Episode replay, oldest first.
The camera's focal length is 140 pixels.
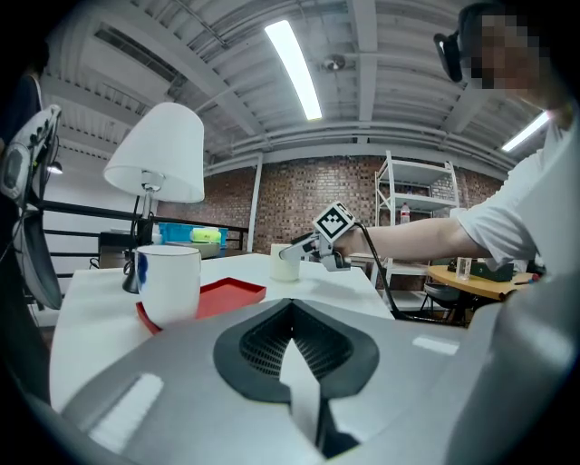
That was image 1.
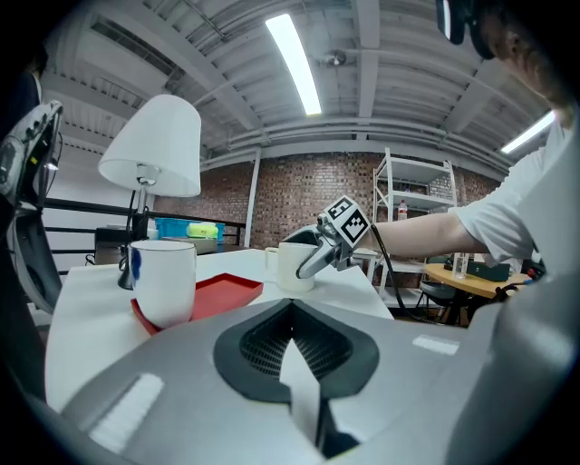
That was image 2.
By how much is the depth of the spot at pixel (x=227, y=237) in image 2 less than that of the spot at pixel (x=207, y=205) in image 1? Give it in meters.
0.53

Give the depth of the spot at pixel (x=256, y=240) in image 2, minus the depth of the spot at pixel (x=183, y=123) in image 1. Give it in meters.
2.45

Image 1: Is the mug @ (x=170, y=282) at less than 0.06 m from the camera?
no

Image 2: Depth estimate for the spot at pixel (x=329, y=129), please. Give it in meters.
1.86

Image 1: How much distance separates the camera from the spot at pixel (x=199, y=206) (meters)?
3.47

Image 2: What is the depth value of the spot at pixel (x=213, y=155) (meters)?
3.33

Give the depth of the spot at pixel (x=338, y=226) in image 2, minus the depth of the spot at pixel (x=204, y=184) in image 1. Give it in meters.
-3.25

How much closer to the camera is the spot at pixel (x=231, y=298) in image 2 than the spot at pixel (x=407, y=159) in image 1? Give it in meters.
1.61

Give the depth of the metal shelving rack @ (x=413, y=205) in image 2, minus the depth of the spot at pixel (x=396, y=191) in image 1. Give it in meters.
-0.29

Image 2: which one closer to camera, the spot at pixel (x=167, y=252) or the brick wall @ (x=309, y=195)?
spot at pixel (x=167, y=252)

